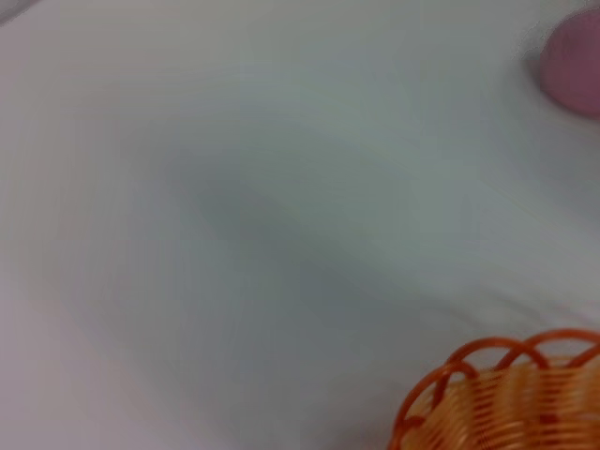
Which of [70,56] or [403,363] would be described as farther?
[70,56]

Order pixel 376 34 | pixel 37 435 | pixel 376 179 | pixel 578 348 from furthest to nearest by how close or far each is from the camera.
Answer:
pixel 376 34, pixel 376 179, pixel 578 348, pixel 37 435

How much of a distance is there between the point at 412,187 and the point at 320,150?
51mm

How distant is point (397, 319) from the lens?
9.79 inches

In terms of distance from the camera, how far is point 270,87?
315 millimetres

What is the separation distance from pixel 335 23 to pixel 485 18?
9.7 cm

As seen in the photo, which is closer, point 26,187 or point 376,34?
point 26,187

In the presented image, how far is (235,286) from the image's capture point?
0.822 ft

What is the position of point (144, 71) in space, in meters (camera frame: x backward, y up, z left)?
(-0.314, 0.085, 0.081)

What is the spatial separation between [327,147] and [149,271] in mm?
111

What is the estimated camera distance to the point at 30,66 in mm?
309

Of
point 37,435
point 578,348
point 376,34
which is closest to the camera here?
point 37,435

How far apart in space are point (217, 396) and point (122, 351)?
0.141ft

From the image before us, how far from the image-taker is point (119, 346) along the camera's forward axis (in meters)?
0.233

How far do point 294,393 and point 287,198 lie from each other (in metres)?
0.094

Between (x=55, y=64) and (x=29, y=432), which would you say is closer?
(x=29, y=432)

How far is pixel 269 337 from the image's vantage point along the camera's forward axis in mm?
240

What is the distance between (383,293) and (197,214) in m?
0.094

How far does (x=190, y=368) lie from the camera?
0.230m

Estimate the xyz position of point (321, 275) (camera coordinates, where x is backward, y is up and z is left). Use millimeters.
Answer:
(-257, -21, -12)

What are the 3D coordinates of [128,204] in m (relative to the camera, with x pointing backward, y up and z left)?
(-0.268, 0.011, 0.077)

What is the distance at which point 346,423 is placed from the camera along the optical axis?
0.224 metres

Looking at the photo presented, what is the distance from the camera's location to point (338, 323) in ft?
0.804
